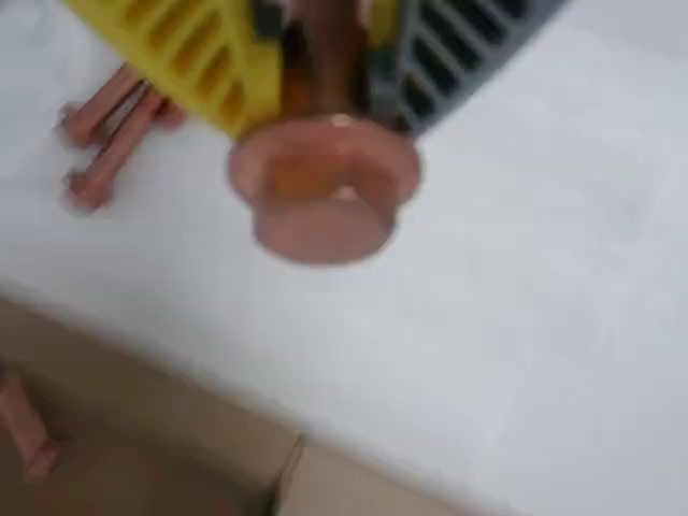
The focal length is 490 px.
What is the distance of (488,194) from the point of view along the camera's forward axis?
1.130 feet

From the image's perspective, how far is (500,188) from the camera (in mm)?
345

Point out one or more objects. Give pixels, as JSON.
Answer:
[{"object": "loose bolts", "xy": [109, 139]}, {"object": "bolt", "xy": [324, 194]}]

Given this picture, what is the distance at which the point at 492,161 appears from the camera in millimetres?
348

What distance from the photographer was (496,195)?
13.55 inches

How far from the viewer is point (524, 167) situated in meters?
0.35
